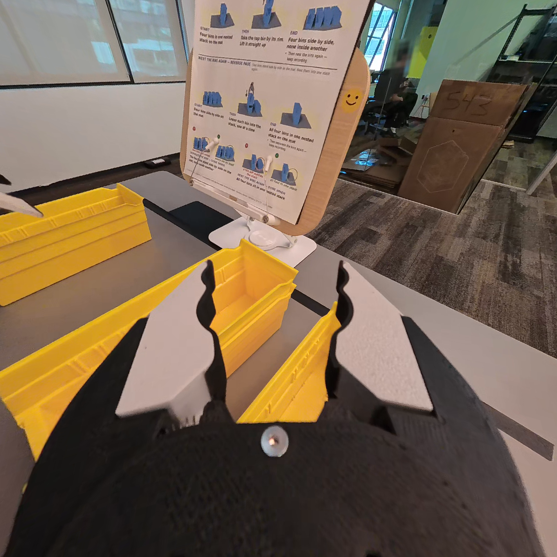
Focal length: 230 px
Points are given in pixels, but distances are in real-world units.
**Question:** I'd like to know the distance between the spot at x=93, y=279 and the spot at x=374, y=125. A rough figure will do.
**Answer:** 17 feet

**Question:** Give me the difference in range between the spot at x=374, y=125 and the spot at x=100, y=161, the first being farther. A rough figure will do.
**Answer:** 6 feet

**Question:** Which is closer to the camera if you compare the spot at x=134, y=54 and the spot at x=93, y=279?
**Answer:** the spot at x=93, y=279

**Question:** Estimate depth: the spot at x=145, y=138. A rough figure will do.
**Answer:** 9 feet

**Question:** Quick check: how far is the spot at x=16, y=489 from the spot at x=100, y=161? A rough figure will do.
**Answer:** 10 feet

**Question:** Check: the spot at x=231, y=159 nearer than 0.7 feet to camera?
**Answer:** no

